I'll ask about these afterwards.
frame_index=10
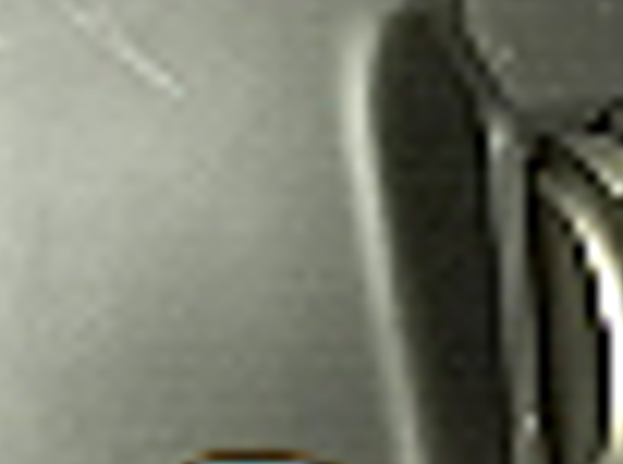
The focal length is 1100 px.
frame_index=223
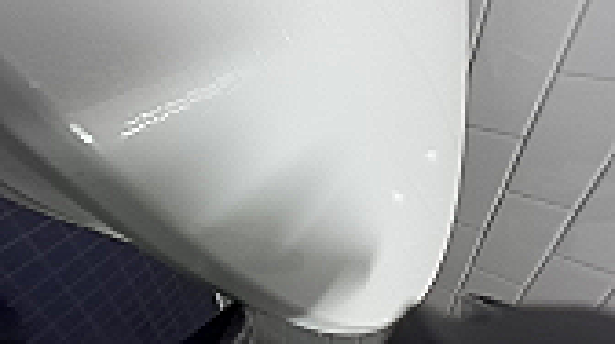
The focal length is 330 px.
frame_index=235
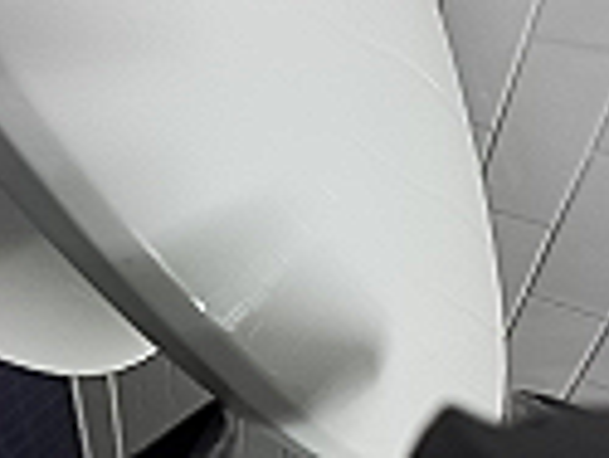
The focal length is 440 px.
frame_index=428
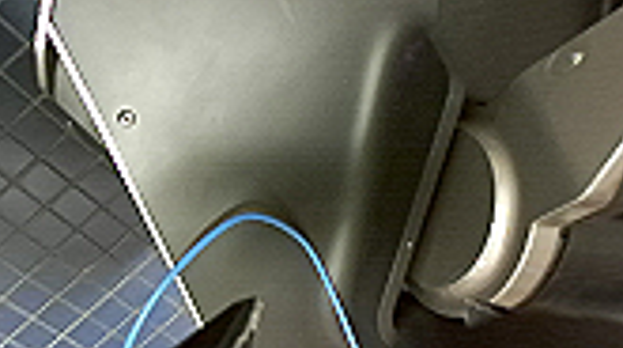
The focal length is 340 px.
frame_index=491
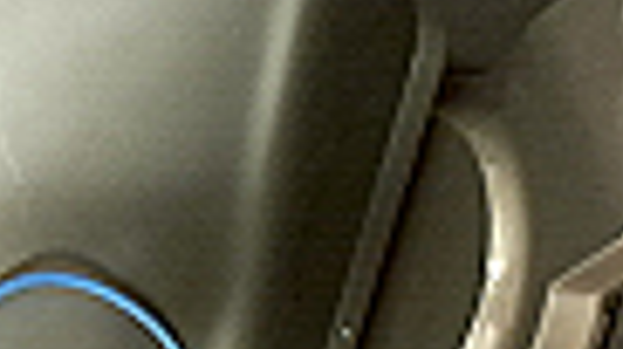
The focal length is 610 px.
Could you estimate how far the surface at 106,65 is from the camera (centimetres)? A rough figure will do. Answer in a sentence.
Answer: The camera is 21 centimetres from the surface at 106,65.
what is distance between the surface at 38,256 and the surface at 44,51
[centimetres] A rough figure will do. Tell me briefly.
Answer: About 7 centimetres apart.
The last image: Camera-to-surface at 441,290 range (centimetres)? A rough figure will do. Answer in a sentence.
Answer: The camera is 19 centimetres from the surface at 441,290.
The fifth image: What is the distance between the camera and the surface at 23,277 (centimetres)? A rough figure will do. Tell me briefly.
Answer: 20 centimetres.
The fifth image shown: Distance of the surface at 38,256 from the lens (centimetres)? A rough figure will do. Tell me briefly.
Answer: 20 centimetres, roughly.
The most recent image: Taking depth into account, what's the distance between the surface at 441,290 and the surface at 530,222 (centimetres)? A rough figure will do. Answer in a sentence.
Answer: The distance is about 3 centimetres.
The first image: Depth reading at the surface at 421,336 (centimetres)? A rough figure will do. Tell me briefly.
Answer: Estimated at 37 centimetres.
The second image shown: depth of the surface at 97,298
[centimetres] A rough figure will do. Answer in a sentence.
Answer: The depth is 71 centimetres.
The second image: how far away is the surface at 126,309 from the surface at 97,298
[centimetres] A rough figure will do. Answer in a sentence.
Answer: I get 10 centimetres.
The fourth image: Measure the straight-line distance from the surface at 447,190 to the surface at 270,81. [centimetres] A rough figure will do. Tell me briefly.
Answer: Looks like 13 centimetres.
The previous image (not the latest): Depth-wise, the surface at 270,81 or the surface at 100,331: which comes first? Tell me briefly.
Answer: the surface at 270,81
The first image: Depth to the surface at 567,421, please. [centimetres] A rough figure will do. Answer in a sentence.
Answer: I'd estimate 33 centimetres.
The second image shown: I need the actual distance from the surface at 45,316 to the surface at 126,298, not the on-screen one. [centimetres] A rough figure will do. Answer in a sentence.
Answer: I get 17 centimetres.
